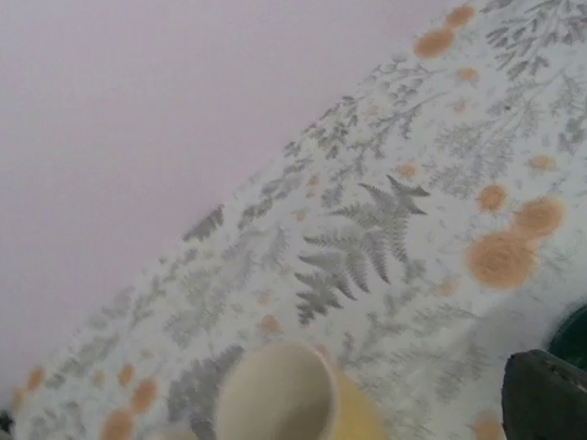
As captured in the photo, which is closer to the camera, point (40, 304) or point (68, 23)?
point (68, 23)

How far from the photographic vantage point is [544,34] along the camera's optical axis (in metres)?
0.505

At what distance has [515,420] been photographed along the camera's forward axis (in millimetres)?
96

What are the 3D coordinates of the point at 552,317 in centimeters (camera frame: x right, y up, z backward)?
(16.6, -6.2, -37.4)

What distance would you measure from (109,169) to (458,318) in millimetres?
338

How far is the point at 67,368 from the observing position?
0.579 metres

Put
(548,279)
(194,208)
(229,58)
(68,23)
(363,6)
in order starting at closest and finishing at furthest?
(548,279) → (68,23) → (229,58) → (363,6) → (194,208)

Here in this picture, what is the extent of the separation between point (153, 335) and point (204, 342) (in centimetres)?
6.8

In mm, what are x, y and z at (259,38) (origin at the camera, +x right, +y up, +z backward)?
(-33, 175, -514)

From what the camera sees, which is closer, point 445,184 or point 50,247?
point 445,184

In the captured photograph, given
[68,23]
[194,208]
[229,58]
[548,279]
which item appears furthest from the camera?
[194,208]

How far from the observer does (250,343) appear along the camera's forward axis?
47.8cm

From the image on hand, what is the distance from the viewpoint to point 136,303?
0.582m

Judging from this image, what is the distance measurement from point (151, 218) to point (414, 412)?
12.83 inches

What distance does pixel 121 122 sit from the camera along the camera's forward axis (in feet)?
1.626

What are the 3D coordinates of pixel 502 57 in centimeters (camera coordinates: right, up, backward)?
(19.1, 15.1, -51.6)

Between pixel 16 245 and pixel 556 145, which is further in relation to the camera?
pixel 16 245

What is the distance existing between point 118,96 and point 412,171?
0.274 metres

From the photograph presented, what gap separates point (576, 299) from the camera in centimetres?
37.3

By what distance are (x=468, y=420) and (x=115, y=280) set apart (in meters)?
0.388

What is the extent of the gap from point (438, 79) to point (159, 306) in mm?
362

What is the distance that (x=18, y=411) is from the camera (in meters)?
0.580

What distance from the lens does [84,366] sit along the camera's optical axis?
56.8 centimetres
